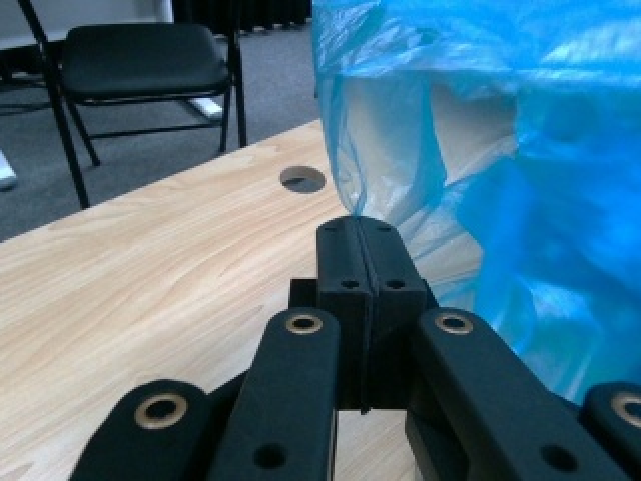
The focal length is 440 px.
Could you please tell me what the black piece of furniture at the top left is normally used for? Sitting on.
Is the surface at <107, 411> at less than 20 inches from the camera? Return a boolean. True
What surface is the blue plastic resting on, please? A light wood-grain tabletop.
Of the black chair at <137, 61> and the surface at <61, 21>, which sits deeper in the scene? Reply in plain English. Of the black chair at <137, 61> and the surface at <61, 21>, the one sitting further away is the surface at <61, 21>.
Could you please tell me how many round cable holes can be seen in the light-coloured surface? There is one round hole in view.
